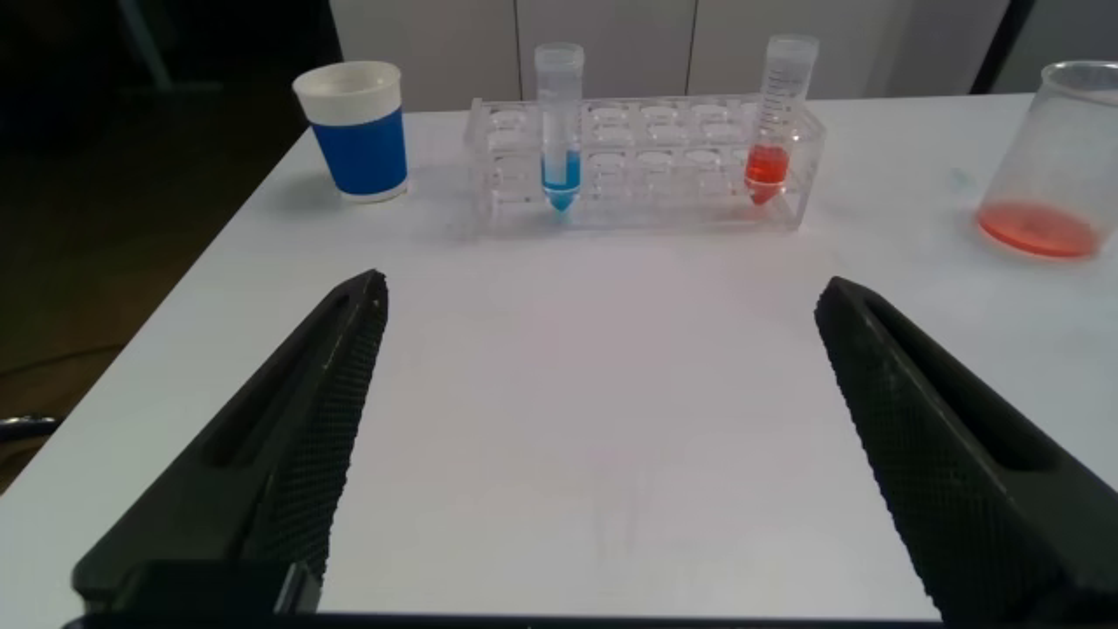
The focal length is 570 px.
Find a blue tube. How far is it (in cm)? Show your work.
Pixel: (559, 130)
Opposite edges: (559, 44), (559, 210)
Size in the image = 210 - 44 = 166 px
Real size ≈ 10.8 cm
Depth = focal length · real size / size in the image = 570 · 10.8 / 166 = 37.1 cm
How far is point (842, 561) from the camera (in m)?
0.23
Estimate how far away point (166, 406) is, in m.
0.30
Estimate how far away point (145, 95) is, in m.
2.84
